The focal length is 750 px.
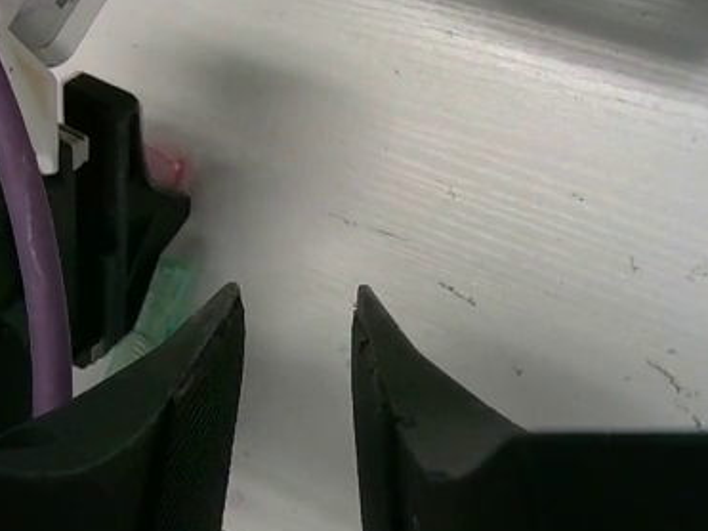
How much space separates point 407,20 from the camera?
0.284 meters

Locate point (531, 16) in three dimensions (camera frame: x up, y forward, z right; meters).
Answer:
(0.091, 0.270, 0.065)

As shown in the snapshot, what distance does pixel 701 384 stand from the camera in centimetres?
27.3

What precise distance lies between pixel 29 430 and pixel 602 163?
9.24 inches

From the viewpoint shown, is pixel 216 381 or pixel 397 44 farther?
pixel 397 44

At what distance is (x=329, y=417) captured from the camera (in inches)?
12.62

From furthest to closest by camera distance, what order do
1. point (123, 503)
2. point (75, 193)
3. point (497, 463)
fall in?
point (75, 193) → point (123, 503) → point (497, 463)

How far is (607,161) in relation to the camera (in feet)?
0.886

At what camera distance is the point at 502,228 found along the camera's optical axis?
0.286 metres

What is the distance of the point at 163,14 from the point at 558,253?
0.632 feet

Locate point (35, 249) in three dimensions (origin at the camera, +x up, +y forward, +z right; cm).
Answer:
(0.3, 13.3, -5.8)

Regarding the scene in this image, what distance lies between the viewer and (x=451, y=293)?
29.6 cm

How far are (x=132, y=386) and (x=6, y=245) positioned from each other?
13.2cm

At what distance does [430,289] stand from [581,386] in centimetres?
6.7

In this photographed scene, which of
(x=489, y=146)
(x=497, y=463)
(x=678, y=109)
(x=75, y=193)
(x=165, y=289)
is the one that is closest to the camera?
(x=497, y=463)

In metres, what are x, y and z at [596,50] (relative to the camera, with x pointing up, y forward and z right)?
(0.077, 0.265, 0.087)

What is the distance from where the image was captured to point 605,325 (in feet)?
0.918

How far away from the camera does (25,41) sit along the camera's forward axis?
164 mm

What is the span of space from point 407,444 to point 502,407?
230 mm

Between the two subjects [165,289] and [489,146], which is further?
[165,289]

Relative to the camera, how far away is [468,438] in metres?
0.079

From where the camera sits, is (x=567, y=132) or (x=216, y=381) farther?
(x=567, y=132)

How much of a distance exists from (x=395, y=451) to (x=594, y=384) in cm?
22.9
